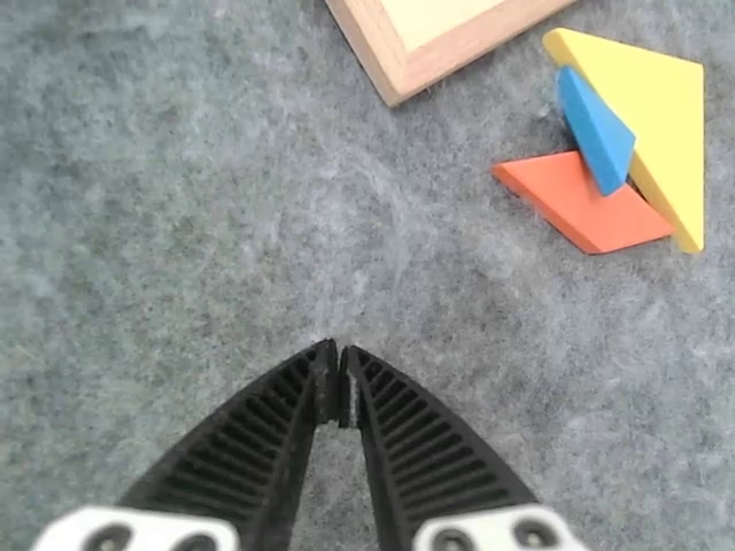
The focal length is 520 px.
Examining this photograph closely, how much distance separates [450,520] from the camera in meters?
0.075

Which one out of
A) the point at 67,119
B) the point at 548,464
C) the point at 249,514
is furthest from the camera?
the point at 548,464

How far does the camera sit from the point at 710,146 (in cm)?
20.5

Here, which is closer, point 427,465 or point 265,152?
point 427,465

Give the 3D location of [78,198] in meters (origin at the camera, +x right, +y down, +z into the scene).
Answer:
(-0.066, -0.017, 0.122)

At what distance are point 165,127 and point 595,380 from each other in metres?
0.154

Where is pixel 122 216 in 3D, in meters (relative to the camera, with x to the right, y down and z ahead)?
(-0.057, -0.013, 0.125)

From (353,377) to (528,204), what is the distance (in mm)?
88

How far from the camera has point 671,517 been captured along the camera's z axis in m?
0.186

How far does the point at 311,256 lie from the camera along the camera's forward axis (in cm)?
14.2

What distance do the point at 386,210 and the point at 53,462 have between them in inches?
4.04

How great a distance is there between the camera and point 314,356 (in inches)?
4.94

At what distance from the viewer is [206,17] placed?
0.134m

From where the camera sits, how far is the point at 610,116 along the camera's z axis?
6.69 inches

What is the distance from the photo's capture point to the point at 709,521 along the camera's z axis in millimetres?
193

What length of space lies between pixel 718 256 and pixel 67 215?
0.222 metres

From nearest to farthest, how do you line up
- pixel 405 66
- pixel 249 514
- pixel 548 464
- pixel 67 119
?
pixel 249 514
pixel 67 119
pixel 405 66
pixel 548 464

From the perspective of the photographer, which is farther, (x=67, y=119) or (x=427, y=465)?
(x=67, y=119)

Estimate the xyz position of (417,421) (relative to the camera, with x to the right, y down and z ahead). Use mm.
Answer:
(11, 29, 101)

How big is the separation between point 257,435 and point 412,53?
0.109m

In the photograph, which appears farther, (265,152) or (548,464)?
(548,464)

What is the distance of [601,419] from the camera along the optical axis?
0.579ft
